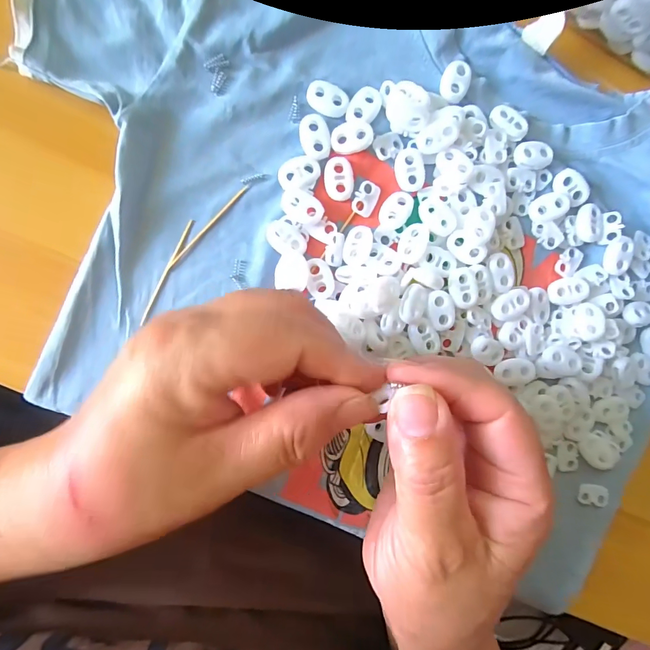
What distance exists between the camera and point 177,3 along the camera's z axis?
20.1 cm

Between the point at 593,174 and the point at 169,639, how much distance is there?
31.5 cm

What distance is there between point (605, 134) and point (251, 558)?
0.304 m

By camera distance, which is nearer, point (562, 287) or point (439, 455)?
point (439, 455)

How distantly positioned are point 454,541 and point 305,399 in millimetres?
67

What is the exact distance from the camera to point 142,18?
199 millimetres

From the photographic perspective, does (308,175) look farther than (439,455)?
Yes

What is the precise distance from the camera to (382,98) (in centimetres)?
21.3

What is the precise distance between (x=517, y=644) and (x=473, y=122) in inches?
24.31

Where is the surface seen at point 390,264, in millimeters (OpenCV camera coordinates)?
(35, -32, 212)

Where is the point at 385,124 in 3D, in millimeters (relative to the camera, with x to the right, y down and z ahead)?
(33, -109, 215)

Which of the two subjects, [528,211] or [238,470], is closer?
[238,470]

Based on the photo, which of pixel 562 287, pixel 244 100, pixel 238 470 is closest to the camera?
pixel 238 470

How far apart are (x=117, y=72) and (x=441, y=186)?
17.6 cm

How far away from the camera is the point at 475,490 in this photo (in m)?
0.142

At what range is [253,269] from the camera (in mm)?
211

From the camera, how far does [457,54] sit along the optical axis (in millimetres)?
219

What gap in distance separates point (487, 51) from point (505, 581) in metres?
0.251

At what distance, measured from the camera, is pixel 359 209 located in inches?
8.53

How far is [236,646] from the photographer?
6.31 inches

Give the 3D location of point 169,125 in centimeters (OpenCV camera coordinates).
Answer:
(-7.9, -10.2, 20.2)

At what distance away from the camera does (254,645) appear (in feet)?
0.538

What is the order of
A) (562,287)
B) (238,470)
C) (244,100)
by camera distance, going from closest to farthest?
(238,470) → (244,100) → (562,287)
